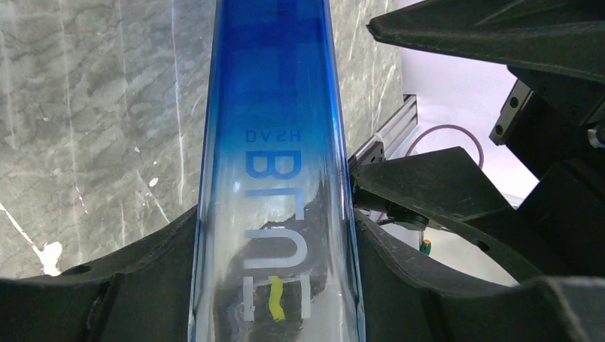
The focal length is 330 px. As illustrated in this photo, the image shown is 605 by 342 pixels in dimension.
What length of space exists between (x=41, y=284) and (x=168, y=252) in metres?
0.04

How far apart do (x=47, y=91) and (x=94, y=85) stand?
0.088 ft

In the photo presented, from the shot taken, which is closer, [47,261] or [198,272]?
[198,272]

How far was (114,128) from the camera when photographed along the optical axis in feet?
0.73

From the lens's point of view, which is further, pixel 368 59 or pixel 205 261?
pixel 368 59

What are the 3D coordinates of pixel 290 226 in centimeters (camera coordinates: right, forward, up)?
(-0.5, 11.7, -2.0)

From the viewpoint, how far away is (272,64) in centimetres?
14.8

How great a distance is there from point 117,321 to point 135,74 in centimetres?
20.8

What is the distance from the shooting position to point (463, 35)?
11.4 centimetres

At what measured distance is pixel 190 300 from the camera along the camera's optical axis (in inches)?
4.25

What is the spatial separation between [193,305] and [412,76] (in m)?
0.67

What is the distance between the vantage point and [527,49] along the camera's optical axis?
107 millimetres

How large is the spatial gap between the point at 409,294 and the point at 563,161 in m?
0.13

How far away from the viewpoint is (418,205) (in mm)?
185

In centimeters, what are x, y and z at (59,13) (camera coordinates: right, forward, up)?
(-14.4, 18.8, 9.3)

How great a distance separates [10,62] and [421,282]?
229 mm

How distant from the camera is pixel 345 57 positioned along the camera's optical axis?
0.45 m

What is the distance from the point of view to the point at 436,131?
0.71 m

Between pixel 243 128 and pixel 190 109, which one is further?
pixel 190 109

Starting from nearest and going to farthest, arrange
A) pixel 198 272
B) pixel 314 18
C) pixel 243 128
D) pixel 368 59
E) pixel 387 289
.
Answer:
pixel 387 289, pixel 198 272, pixel 243 128, pixel 314 18, pixel 368 59

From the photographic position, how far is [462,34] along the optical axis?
0.376 feet

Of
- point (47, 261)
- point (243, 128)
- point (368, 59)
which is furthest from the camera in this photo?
point (368, 59)

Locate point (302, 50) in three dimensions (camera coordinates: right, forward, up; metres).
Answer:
(0.000, 0.152, 0.056)
